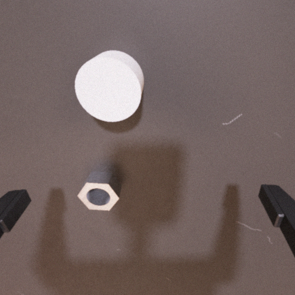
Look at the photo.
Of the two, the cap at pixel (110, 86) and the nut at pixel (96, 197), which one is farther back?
The nut.
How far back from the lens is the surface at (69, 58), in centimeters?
About 9.5 cm.
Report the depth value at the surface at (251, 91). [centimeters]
About 9.7 cm.
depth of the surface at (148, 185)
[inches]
About 5.1 in.
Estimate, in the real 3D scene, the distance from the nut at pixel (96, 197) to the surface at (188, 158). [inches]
About 2.3 in.
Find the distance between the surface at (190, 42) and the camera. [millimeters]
About 89 mm.
